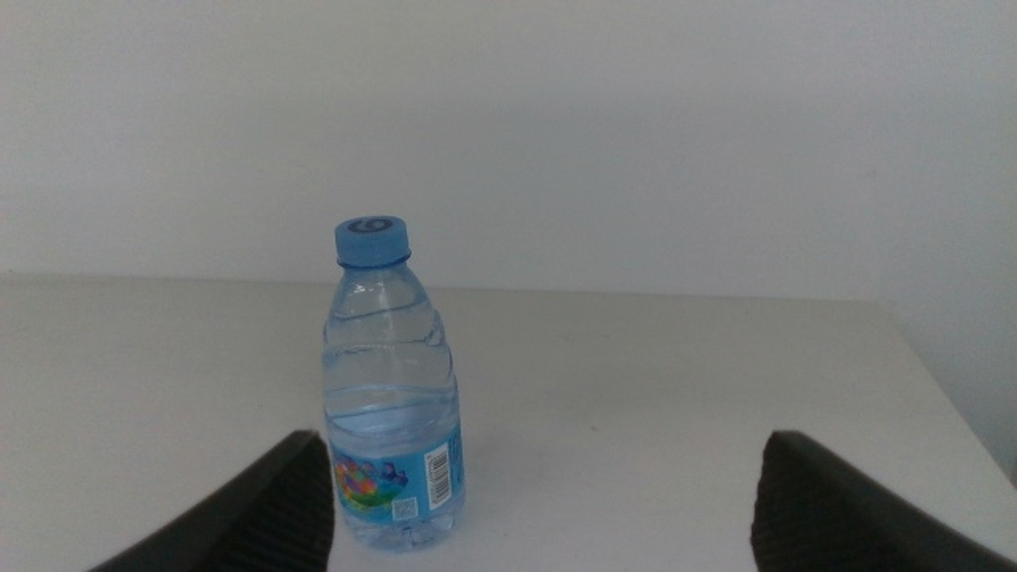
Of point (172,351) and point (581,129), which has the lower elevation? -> point (172,351)
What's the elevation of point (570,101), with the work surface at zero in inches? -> about 6.6 inches
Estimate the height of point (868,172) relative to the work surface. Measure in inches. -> about 4.4 inches
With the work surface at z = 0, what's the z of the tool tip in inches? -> about 7.4 inches
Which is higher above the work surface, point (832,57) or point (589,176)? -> point (832,57)
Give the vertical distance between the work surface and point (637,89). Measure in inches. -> about 7.0 inches
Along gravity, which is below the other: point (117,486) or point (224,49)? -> point (117,486)
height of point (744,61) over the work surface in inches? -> about 7.8 inches
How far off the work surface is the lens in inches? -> about 10.4 inches
